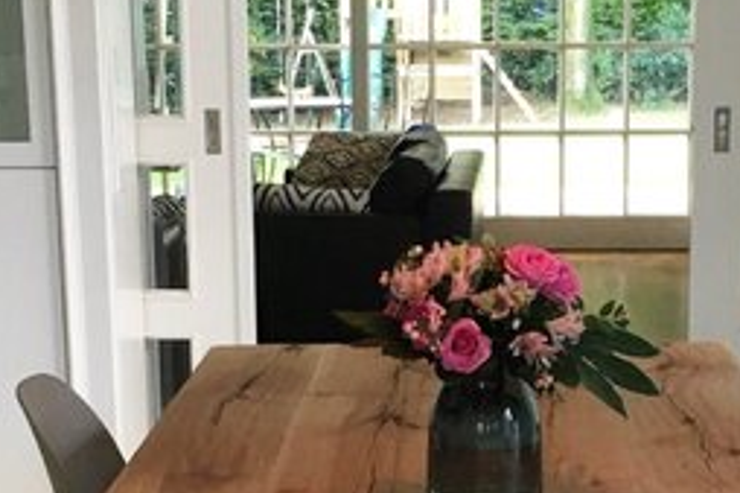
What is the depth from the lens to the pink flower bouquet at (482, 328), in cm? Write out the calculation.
Opposite edges: (343, 318), (656, 350)
True size across the line of sight ≈ 37.9 cm
Size in pixels = √((656 - 343)² + (350 - 318)²) = 315 px
Focal length ≈ 2070 px
Depth = focal length · true size / size in pixels = 2070 · 37.9 / 315 = 249.1 cm
